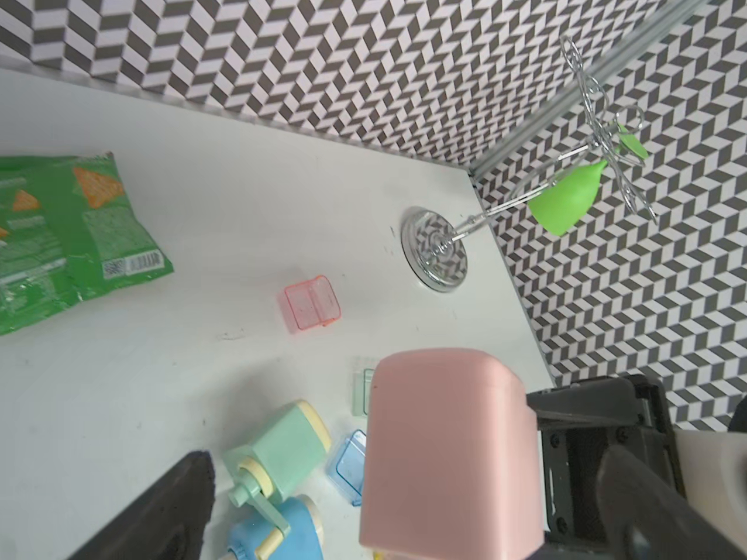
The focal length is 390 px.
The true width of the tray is 79 mm.
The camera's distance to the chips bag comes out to 342 mm.
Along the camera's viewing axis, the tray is 527 mm out.
